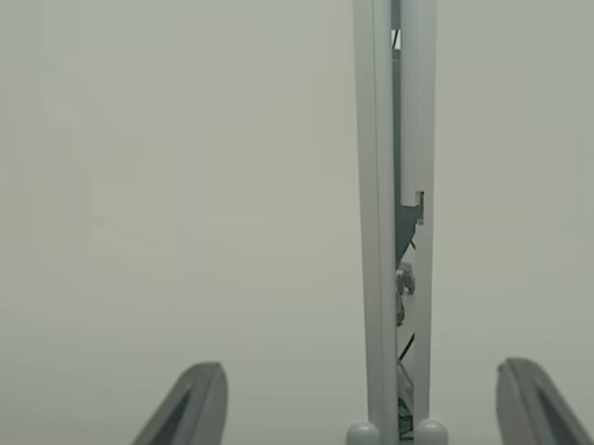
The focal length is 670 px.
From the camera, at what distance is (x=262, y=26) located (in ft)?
2.274

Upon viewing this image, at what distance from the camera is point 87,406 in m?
0.811

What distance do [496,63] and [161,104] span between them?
33.8cm

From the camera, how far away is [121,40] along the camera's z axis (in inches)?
28.36

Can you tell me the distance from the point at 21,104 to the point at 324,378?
438mm

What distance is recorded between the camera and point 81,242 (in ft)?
2.527

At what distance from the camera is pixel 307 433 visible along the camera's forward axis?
77.1 cm

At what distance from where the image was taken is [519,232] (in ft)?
2.247

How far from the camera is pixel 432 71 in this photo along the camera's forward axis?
2.214 feet

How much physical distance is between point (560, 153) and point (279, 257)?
30.8 cm

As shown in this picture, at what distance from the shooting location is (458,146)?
68.2 cm

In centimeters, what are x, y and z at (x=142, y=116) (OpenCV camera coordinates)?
(-15.9, -10.6, 73.2)

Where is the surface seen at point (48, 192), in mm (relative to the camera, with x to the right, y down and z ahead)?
(-270, -29, 766)

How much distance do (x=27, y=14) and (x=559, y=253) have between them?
592 millimetres

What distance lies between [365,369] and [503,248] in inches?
8.05

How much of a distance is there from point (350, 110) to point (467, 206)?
0.153m

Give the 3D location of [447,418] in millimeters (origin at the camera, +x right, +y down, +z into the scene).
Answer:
(173, 228, 747)

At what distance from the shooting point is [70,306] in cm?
78.8
